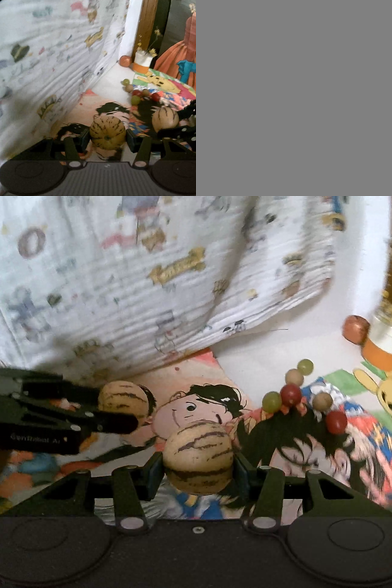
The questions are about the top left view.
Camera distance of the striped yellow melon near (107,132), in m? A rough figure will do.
0.13
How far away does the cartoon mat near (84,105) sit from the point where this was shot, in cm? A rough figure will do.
26
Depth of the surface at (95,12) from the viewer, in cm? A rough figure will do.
14
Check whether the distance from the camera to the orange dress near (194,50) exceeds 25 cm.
Yes.
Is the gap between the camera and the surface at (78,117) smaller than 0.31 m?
Yes.
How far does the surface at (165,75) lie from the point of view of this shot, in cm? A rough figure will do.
52
